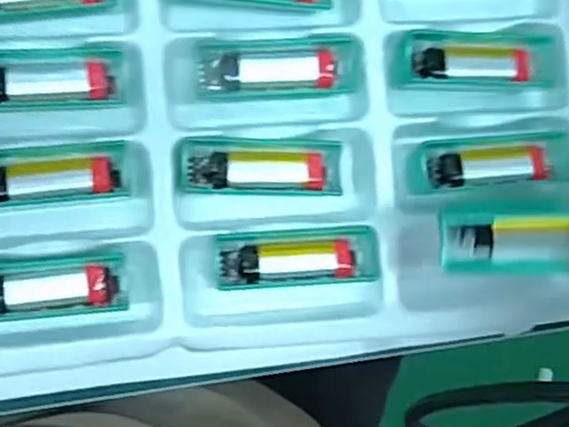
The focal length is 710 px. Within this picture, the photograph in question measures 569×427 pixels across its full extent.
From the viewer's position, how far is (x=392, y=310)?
0.364 metres

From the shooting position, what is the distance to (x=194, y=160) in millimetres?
350

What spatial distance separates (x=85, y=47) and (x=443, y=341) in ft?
0.825

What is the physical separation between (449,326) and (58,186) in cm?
22.7

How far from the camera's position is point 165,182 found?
342mm

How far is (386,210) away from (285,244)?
0.175 feet

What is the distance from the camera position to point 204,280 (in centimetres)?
36.3

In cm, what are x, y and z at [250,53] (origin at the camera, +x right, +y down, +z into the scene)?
(-1.8, -7.9, 35.6)

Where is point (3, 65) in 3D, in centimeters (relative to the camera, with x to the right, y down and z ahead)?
(-13.6, -7.1, 33.2)

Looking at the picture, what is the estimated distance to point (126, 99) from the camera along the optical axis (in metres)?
0.353

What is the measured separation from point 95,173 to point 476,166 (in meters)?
0.196

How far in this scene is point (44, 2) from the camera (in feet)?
1.108

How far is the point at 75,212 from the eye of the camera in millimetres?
340

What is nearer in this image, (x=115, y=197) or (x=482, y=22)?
(x=115, y=197)

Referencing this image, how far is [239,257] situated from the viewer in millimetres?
352

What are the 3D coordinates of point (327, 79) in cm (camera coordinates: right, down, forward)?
(2.1, -6.8, 36.5)

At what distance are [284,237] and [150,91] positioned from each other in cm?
9.8

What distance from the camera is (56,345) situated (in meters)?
0.340

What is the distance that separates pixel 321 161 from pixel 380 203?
0.120 ft

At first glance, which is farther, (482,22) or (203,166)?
(482,22)
